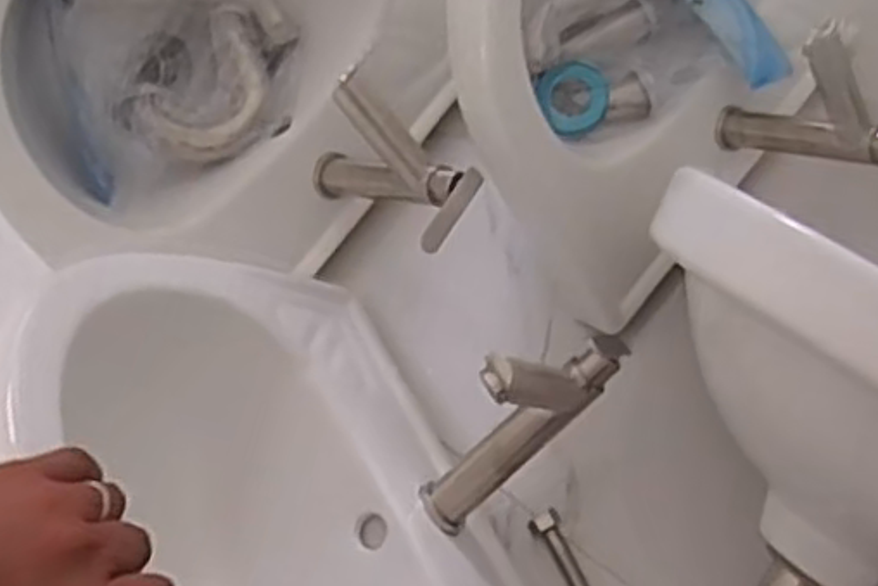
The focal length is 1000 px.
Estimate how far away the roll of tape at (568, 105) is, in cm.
80.2
